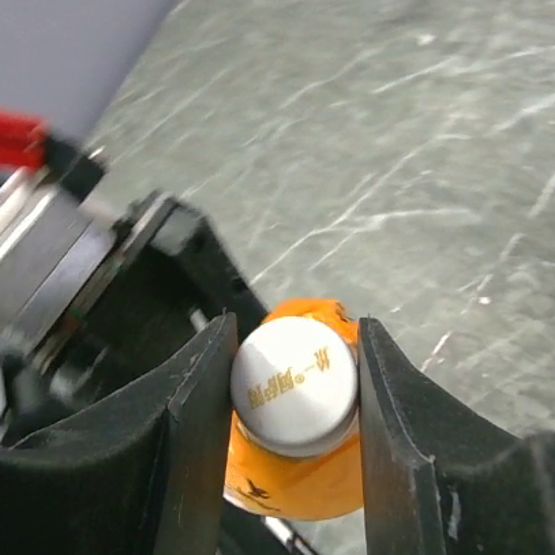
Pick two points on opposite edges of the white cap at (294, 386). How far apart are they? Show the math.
Physical size ≈ 3.1 cm
Edge pixels: (294, 317), (294, 457)
Size in pixels = 457 - 317 = 140 px
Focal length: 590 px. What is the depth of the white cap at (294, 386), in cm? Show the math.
Distance from the camera = focal length * physical size / size in pixels = 590 * 3.1 / 140 = 13.1 cm
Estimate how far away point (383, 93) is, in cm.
57.4
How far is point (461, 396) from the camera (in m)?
0.479
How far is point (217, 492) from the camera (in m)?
0.118
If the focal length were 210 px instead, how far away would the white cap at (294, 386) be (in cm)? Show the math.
Distance from the camera = focal length * physical size / size in pixels = 210 * 3.1 / 140 = 4.7 cm
